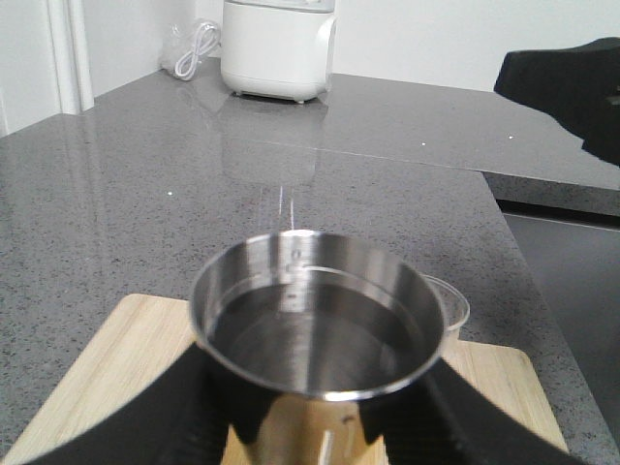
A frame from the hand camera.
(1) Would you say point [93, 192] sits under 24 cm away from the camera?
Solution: nope
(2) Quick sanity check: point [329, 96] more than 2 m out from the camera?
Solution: nope
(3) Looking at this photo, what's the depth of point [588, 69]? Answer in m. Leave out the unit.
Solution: 0.244
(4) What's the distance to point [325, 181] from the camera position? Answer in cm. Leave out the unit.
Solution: 59.5
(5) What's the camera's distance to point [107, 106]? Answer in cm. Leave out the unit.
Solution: 76.6
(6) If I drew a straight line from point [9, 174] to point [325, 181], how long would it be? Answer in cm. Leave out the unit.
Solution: 35.1
